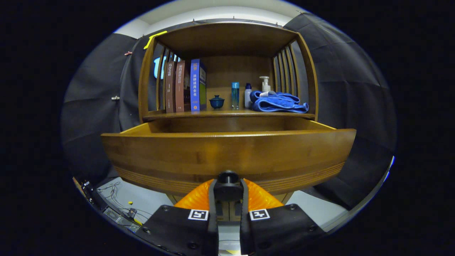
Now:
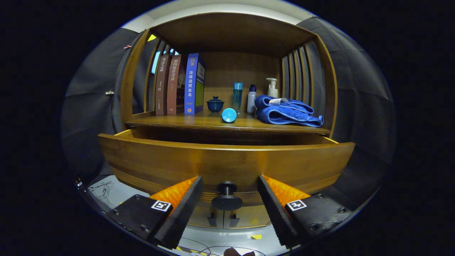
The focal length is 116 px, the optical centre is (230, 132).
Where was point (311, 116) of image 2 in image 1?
[297, 104]
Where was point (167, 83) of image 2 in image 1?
[174, 85]
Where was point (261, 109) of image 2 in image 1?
[254, 102]
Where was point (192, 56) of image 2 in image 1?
[194, 61]
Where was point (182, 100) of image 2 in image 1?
[188, 100]
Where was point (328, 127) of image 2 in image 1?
[312, 112]
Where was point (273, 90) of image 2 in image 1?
[266, 86]
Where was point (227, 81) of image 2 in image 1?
[226, 82]
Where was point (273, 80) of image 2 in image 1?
[266, 78]
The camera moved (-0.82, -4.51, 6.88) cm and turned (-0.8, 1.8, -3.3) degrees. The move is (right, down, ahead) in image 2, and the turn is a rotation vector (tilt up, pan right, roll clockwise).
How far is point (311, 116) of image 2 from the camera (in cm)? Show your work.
In image 1: (297, 104)
Lens distortion: too large to triangulate
Depth by eye ≈ 25.6 cm
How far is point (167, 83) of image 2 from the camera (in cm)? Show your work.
In image 1: (174, 85)
Lens distortion: too large to triangulate
Depth by eye ≈ 33.7 cm
